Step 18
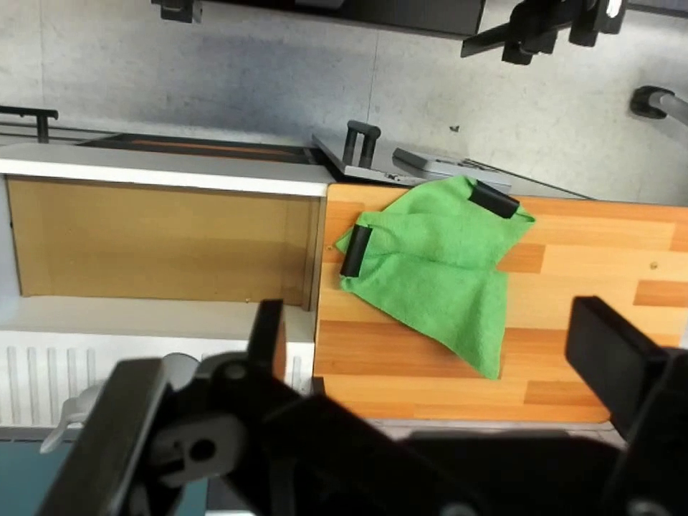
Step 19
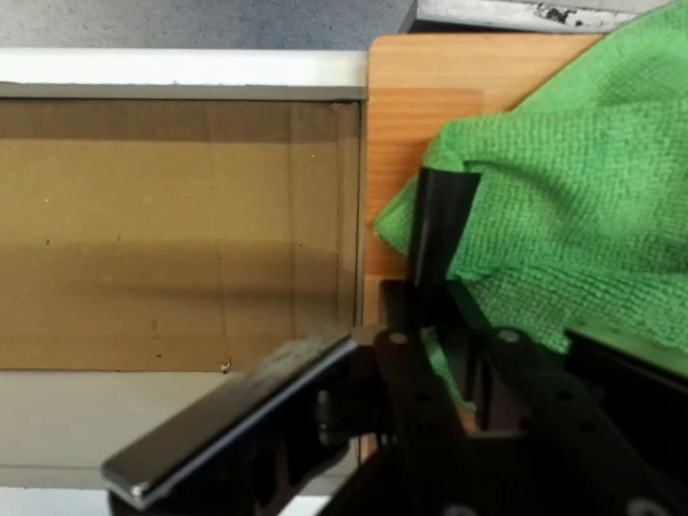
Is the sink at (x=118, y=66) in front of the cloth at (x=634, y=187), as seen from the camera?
nope

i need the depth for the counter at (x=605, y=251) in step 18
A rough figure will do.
roughly 539 millimeters

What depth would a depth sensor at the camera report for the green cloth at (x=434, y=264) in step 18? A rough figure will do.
roughly 502 millimeters

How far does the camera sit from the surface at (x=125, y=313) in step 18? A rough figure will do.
roughly 574 millimeters

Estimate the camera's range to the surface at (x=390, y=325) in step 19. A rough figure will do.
roughly 148 millimeters

